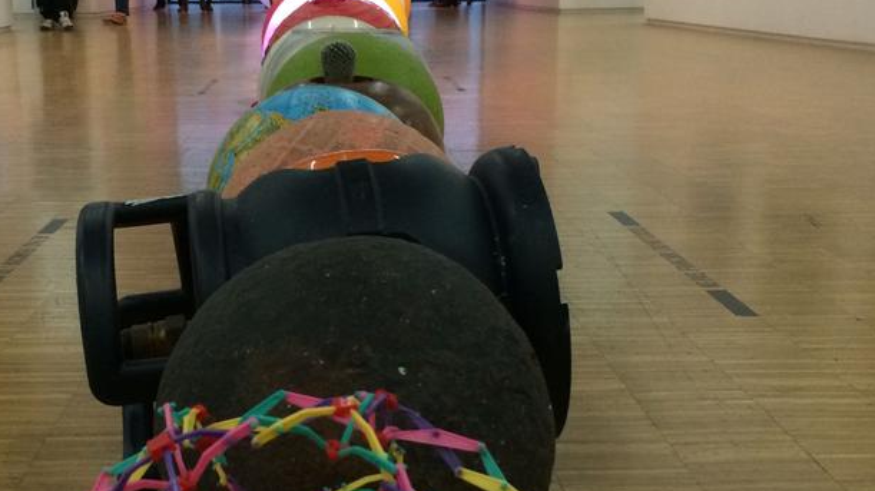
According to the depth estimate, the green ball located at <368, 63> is 3.88 m from the camera.
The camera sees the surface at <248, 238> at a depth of 2.61 m.
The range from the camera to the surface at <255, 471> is 2.33 m.
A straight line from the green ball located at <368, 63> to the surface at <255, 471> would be 1.72 m long.
